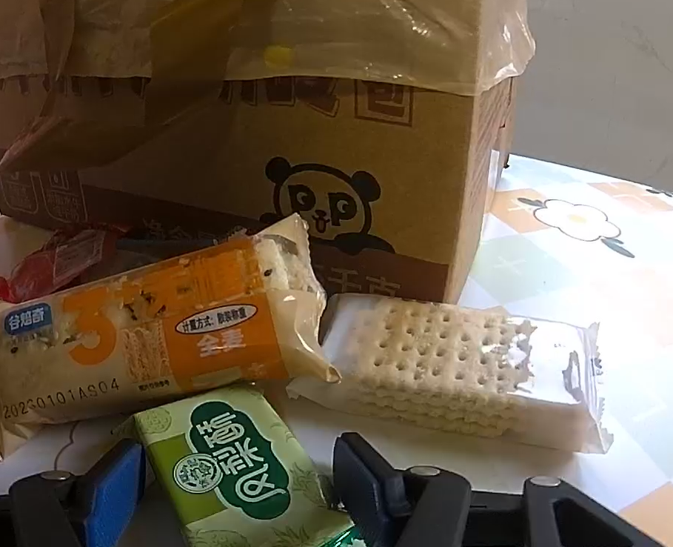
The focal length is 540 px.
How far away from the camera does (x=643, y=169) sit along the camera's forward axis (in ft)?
4.364

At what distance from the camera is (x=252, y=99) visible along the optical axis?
0.663 feet

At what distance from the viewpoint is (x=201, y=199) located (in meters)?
0.239

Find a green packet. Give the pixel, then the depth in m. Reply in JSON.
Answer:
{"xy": [249, 485], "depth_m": 0.125}

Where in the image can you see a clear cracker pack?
(449, 373)

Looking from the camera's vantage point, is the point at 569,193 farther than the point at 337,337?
Yes

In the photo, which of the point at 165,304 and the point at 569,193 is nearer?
the point at 165,304

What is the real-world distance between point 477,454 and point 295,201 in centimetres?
11.8

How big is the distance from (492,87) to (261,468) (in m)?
0.158

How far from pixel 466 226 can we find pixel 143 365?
132 mm

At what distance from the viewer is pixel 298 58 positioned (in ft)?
0.591

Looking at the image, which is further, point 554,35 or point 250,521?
point 554,35

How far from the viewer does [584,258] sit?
289 mm

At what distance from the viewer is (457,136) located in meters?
0.180

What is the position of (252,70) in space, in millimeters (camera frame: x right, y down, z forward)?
(-27, -72, 185)

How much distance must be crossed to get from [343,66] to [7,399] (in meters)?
0.159

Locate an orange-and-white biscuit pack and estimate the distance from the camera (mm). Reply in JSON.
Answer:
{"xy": [152, 329], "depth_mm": 161}

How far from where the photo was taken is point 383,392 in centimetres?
18.1

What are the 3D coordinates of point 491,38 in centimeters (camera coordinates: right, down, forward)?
(5.7, -8.2, 17.7)

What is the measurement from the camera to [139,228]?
0.266m
